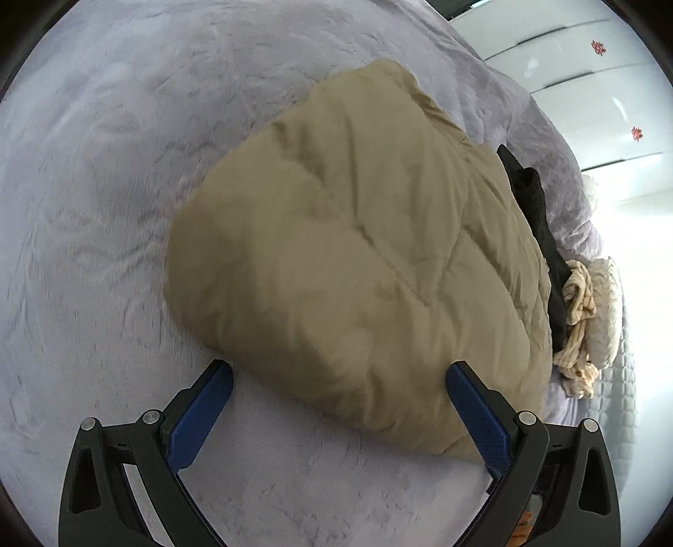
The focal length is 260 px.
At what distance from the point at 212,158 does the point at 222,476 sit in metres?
0.151

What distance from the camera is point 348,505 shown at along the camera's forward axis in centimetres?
12.4

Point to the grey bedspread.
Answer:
[97,177]

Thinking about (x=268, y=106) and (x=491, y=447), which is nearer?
(x=491, y=447)

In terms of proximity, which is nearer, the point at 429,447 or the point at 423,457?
the point at 429,447

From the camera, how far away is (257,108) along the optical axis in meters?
0.118

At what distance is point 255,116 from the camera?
0.117 m

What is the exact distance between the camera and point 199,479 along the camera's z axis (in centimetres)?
8.1

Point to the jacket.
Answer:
(358,261)

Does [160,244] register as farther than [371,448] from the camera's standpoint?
No

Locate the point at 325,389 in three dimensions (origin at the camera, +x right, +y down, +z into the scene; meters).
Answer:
(-0.005, 0.041, 0.098)

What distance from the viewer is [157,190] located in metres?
0.087

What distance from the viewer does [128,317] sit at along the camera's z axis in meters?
0.077

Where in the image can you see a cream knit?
[582, 303]

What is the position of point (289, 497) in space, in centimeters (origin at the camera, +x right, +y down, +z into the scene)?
(-2.6, 11.4, 10.4)

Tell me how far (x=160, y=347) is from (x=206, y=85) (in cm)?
13.8

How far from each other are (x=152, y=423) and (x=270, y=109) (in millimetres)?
162

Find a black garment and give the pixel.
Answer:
(542, 235)

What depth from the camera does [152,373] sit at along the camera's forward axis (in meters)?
0.080

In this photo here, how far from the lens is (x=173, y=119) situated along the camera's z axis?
0.089 metres

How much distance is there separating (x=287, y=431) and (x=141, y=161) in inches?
5.70
